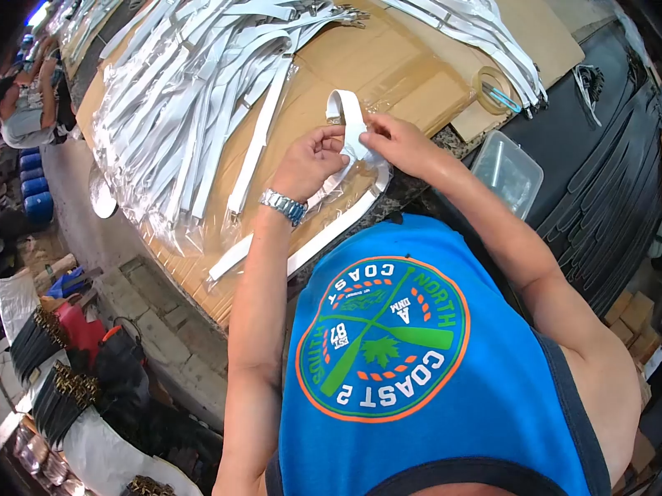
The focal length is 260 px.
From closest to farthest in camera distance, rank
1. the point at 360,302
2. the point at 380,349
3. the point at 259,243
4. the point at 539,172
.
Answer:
the point at 380,349, the point at 360,302, the point at 259,243, the point at 539,172

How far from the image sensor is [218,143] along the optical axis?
441 mm

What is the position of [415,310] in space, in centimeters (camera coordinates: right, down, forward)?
(8.1, 6.0, 23.0)

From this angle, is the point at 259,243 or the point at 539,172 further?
the point at 539,172

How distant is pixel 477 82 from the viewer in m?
0.352

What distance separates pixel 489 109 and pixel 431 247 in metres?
0.329

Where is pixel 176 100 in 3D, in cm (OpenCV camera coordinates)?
(-29.3, -28.2, 35.5)

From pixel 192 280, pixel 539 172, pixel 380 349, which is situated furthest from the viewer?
pixel 192 280

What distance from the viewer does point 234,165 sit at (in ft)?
1.520

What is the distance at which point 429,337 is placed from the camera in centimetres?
19.9

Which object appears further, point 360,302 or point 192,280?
point 192,280

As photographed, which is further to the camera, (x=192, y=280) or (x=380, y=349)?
(x=192, y=280)

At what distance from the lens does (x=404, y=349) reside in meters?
0.204

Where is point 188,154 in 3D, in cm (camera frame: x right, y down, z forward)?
(-28.9, -19.3, 43.0)

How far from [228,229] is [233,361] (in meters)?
0.288

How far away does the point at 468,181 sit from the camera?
0.913 ft

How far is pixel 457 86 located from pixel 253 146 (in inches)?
15.88

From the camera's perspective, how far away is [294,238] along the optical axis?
1.606ft

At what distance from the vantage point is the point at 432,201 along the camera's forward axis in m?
0.480

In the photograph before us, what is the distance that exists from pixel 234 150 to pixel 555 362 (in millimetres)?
563

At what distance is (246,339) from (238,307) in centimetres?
4.3

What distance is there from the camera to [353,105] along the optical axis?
0.332m

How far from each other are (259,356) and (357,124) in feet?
1.131
